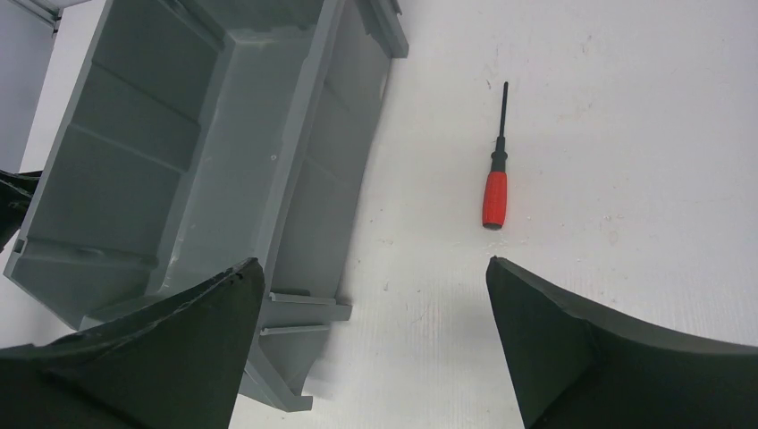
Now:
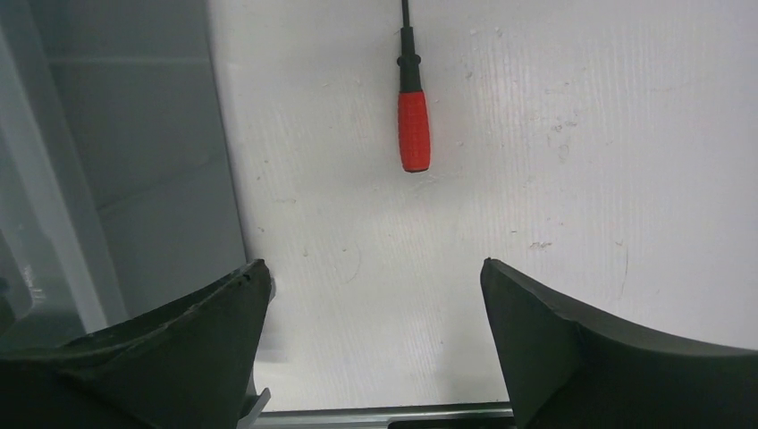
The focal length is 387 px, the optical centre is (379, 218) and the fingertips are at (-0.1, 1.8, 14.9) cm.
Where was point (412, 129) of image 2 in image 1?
[494, 195]
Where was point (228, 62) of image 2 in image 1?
[379, 144]
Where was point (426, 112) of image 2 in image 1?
[506, 188]
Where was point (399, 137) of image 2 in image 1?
[483, 202]
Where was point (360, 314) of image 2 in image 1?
[416, 358]
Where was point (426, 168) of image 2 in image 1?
[500, 226]
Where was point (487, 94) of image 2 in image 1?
[553, 187]
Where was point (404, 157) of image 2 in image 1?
[485, 214]
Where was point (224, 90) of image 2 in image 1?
[371, 160]
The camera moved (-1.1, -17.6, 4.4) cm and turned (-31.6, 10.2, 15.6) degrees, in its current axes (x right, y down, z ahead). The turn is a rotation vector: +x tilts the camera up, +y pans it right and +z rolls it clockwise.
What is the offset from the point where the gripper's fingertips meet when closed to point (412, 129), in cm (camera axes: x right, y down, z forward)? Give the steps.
In image 1: (494, 195)
Lens distortion: small
Without the rotation = (494, 195) rotated by (31.6, -10.2, -15.6) degrees = (393, -74)
Disparity in y = -74 - 129 = -203 px
Pixels from centre = -74 - 218 = -292 px
Depth = (focal length * move down - pixels from centre * move ahead) / disparity = (387 * (-17.6) - (-292) * 4.4) / (-203) = (-6811.2 - (-1284.8)) / (-203) = -5526.4 / (-203) = 27.2 cm
Right of the camera = (x - centre x) * depth / focal length = (412 - 379) * 27.2 / 387 = 2.3 cm
Down from the camera = (y - centre y) * depth / focal length = (129 - 218) * 27.2 / 387 = -6.3 cm
Offset = (right, down, depth) - fingertips = (2.3, -6.3, 27.2) - (-0.1, 1.8, 14.9) = (2.4, -8.1, 12.3) cm
If I closed now, would that point be between the fingertips? no
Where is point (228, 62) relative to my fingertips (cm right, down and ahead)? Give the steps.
In image 1: (379, 144)
Lens distortion: small
Without the rotation = (379, 144) rotated by (31.6, -10.2, -15.6) degrees = (233, -123)
Disparity in y = -123 - 62 = -185 px
Pixels from centre = -123 - 218 = -341 px
Depth = (focal length * move down - pixels from centre * move ahead) / disparity = (387 * (-17.6) - (-341) * 4.4) / (-185) = (-6811.2 - (-1500.4)) / (-185) = -5310.8 / (-185) = 28.7 cm
Right of the camera ≈ -11.3 cm
Down from the camera ≈ -11.7 cm
Offset = (right, down, depth) - fingertips = (-11.3, -11.7, 28.7) - (-0.1, 1.8, 14.9) = (-11.2, -13.5, 13.8) cm
If I closed now, would that point be between the fingertips? no
